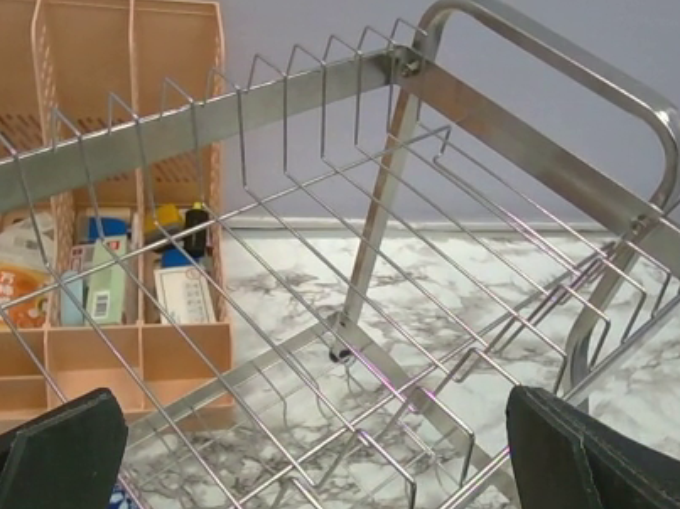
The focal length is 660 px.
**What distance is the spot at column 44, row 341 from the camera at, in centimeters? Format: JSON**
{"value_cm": 58.6}

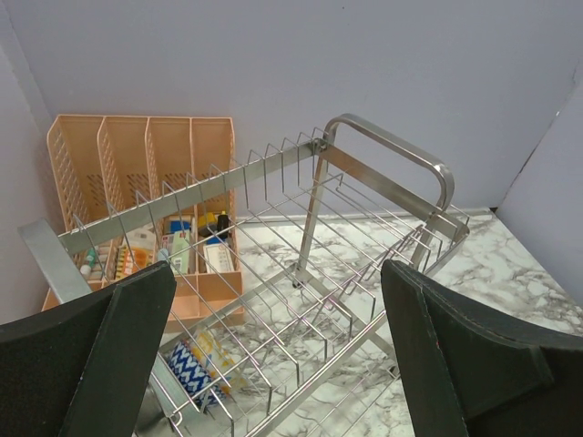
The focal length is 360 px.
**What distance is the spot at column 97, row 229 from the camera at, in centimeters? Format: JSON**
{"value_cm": 34.1}

